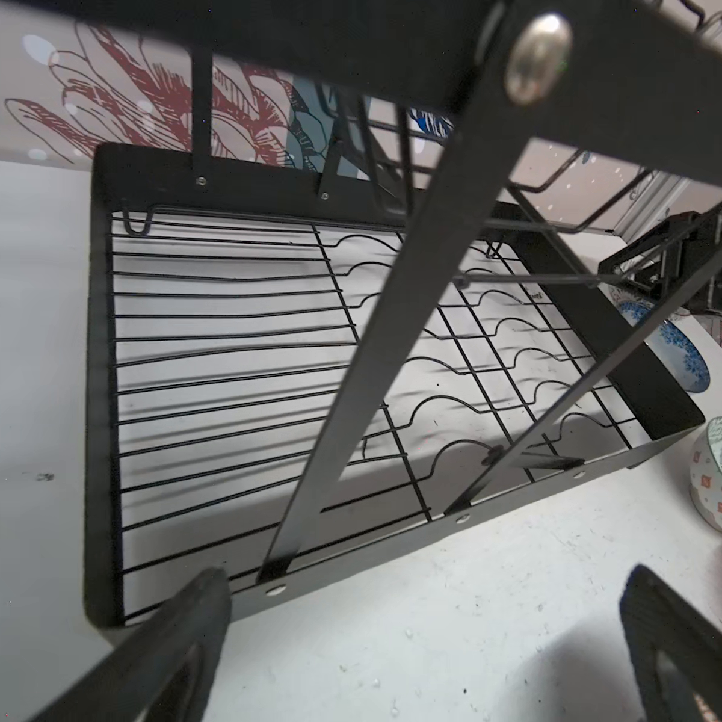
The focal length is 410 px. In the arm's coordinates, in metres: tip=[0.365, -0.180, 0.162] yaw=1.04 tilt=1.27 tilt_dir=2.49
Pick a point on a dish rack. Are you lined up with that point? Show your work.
Dish rack: at (370, 367)
Spot straight below the gripper: (301, 691)
Error right in the image ≈ -0.024 m (measured in the arm's xy plane; from this camera angle, the point appears right of the landing spot)
Error up in the image ≈ 0.029 m
Image right, in the arm's axes = (cos(yaw), sin(yaw)) = (cos(1.04), sin(1.04)) = (0.506, 0.862)
Image up, in the arm's axes = (-sin(yaw), cos(yaw)) = (-0.862, 0.506)
Move = error right · image right + error up · image up = -0.024 · (0.506, 0.862) + 0.029 · (-0.862, 0.506) = (-0.037, -0.006) m
Goal = tip + move = (0.365, -0.180) + (-0.037, -0.006) = (0.328, -0.186) m
Distance to move = √((-0.037)² + (-0.006)²) = 0.037 m
Lined up (within 0.02 m)? 0.037 ≥ 0.02, so no
